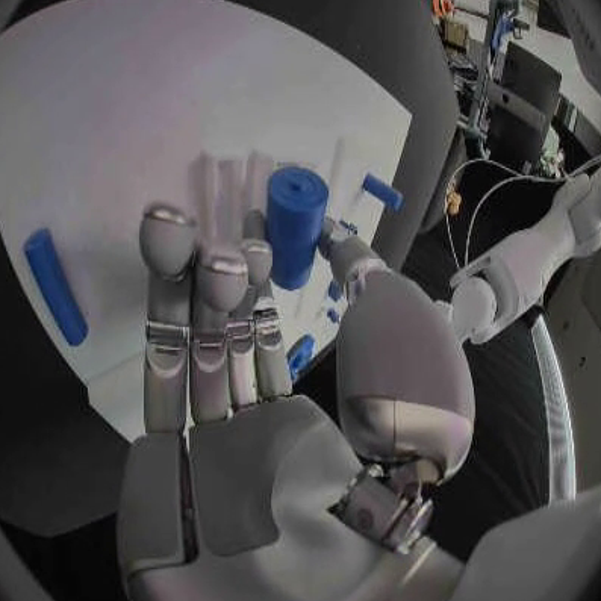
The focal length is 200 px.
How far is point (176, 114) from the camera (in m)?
0.07
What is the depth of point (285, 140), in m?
0.12
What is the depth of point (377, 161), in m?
0.21
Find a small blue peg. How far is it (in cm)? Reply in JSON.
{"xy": [382, 193], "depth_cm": 18.6}
